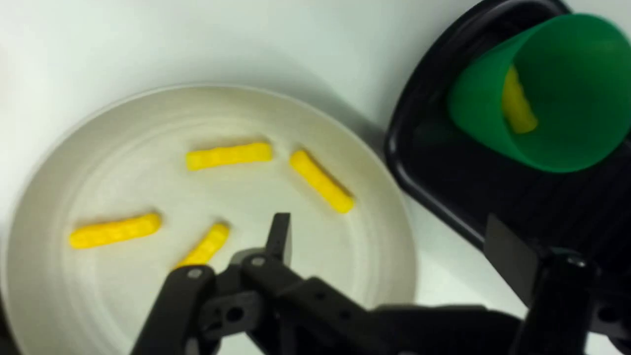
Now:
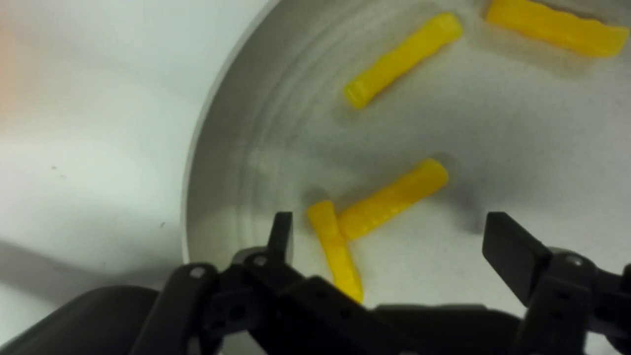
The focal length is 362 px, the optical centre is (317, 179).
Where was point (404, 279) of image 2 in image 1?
hidden
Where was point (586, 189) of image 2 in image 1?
hidden
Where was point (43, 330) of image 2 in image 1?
out of view
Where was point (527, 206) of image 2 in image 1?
hidden
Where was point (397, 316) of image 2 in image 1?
on the gripper
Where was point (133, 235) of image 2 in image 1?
out of view
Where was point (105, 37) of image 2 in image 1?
[14, 98]
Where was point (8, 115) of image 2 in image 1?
out of view
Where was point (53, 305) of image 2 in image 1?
out of view
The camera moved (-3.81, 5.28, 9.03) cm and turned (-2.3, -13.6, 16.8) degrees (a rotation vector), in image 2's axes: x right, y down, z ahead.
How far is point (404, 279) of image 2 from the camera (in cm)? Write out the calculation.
In image 1: hidden, so can't triangulate
Depth by eye ≈ 17.7 cm
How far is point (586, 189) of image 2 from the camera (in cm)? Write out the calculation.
In image 1: hidden, so can't triangulate
Depth by eye ≈ 16.3 cm
